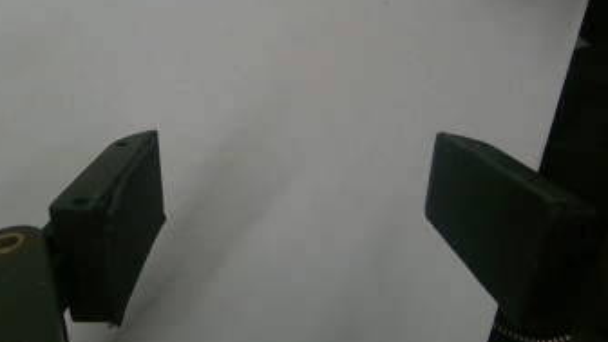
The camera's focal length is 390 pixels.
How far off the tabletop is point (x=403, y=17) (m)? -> Approximately 0.000 meters
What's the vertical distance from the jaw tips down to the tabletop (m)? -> Approximately 0.045 meters
